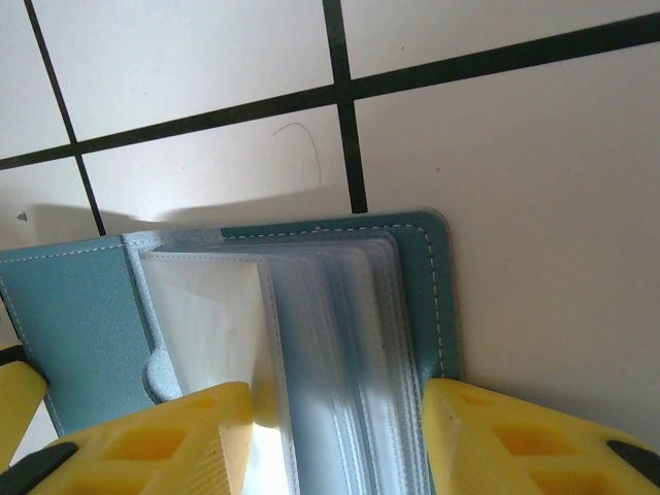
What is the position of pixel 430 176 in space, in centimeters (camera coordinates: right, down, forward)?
(2.0, -1.5, 8.1)

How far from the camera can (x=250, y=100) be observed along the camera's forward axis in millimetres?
95

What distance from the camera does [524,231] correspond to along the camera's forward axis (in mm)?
76

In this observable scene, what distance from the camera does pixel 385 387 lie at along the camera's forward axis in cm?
8.9

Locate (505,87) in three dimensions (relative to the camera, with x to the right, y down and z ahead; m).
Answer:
(0.030, -0.028, 0.070)

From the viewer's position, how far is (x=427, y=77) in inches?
2.96

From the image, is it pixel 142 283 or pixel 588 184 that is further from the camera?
pixel 142 283

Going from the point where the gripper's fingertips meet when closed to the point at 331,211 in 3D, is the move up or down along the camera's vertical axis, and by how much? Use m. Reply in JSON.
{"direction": "up", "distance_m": 0.044}

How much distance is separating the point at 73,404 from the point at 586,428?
0.573 ft

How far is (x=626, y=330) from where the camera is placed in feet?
0.238

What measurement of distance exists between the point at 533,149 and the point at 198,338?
0.092 meters

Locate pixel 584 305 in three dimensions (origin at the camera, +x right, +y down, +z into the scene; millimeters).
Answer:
(47, 10, 75)

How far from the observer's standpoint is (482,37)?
0.069m

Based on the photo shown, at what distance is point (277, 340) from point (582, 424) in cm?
5.8

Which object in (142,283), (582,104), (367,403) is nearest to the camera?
(582,104)

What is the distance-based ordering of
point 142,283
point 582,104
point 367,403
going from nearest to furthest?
point 582,104, point 367,403, point 142,283

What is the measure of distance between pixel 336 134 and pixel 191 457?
66 millimetres

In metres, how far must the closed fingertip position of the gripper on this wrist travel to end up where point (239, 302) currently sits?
0.032

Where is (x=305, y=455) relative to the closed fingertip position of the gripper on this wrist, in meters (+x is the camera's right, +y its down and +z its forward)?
(-0.008, 0.014, 0.003)

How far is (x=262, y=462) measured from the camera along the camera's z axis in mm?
102

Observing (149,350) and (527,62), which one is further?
(149,350)

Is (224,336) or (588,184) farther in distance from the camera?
(224,336)

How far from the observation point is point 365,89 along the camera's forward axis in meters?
0.081

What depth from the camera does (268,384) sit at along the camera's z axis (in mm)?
93

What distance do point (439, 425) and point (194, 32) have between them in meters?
0.104

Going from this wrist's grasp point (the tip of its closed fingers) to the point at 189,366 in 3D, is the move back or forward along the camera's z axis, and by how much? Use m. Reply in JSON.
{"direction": "forward", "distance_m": 0.027}
